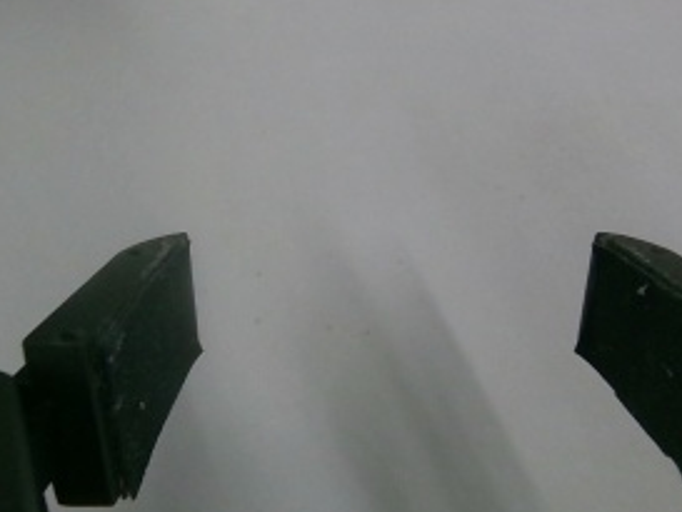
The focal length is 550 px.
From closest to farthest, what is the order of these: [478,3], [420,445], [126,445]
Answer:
[126,445] < [420,445] < [478,3]

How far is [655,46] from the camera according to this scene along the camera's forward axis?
190 millimetres

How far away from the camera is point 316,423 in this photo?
0.136m

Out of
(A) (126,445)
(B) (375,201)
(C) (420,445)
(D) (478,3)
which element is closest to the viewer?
(A) (126,445)

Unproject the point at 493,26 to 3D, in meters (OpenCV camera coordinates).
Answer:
(0.055, -0.082, 0.191)

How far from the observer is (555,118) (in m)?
0.175

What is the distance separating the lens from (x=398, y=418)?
0.447ft

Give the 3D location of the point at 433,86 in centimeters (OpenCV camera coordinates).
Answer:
(3.1, -5.7, 18.0)

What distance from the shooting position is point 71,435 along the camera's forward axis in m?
0.068

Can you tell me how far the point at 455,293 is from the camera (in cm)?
15.0

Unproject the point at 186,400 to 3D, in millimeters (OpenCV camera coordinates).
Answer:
(-39, 36, 137)

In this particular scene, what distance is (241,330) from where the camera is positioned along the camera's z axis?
0.145 metres

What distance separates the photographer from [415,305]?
149 mm

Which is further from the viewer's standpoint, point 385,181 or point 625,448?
point 385,181

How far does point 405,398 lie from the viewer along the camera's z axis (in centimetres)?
13.8

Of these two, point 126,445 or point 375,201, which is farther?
point 375,201

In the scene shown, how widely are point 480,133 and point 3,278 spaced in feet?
0.478

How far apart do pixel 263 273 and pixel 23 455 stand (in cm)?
9.8

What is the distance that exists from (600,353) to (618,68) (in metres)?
0.133

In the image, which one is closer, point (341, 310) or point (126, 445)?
point (126, 445)

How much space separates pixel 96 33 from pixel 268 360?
130 mm

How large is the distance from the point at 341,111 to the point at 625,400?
0.398 ft

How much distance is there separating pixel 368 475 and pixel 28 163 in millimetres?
133
